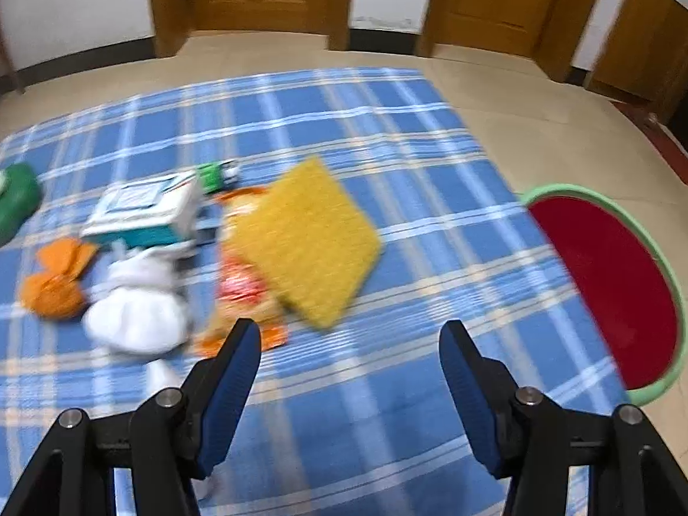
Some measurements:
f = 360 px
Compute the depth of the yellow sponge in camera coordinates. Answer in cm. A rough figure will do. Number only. 20
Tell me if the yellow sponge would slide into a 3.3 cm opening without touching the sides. no
